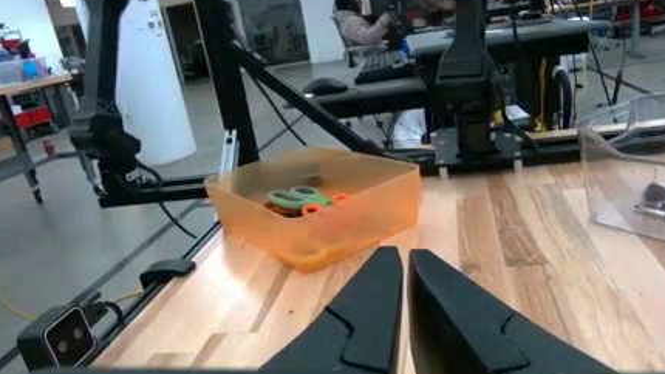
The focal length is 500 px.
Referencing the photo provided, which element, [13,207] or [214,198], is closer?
[214,198]

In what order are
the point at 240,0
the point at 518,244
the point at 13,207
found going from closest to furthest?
the point at 518,244 < the point at 13,207 < the point at 240,0

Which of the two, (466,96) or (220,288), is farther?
(466,96)

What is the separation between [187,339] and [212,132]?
13.215 feet

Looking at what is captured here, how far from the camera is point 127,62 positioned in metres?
3.68

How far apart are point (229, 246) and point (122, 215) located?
123.30 inches

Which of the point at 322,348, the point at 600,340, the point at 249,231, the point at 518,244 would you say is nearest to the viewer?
the point at 322,348

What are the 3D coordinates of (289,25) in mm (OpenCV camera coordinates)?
(-388, -1489, 4663)

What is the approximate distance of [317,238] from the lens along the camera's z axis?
0.52 meters

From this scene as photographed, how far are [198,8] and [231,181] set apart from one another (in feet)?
0.83

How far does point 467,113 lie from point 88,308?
0.53 m

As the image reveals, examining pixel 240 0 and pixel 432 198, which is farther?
pixel 240 0

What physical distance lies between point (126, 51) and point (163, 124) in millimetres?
569

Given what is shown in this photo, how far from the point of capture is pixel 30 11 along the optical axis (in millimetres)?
4354

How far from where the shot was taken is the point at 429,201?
2.153ft

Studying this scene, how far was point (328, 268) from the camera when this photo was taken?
0.53 meters

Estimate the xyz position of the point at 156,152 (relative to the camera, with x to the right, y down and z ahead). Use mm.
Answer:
(-1337, -265, 3919)

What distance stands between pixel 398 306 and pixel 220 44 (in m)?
0.72

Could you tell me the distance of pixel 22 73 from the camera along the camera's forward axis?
11.354 feet

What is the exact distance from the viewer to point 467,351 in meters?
0.06

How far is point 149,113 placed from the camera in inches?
150.21

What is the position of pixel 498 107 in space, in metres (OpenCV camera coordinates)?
(0.239, -0.114, 0.711)

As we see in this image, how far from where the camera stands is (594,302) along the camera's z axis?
39.3 cm
